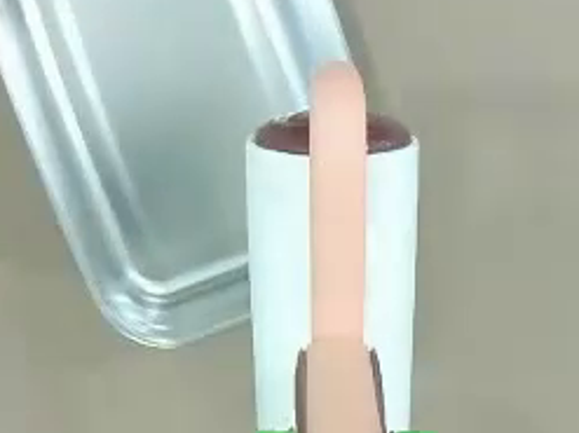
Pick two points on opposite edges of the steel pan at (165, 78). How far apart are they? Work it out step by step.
True size ≈ 13.2 cm
Opposite edges: (31, 152), (343, 35)
Size in the image = √((343 − 31)² + (152 − 35)²) = 333 px
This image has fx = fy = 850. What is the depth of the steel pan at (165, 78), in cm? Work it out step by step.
Depth = focal length × true size / size in the image = 850 × 13.2 / 333 = 33.7 cm
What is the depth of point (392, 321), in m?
0.22
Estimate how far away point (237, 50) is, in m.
0.37
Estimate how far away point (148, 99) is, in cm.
36.6
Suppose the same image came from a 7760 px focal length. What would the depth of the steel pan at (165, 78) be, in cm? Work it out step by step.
Depth = focal length × true size / size in the image = 7760 × 13.2 / 333 = 307.6 cm
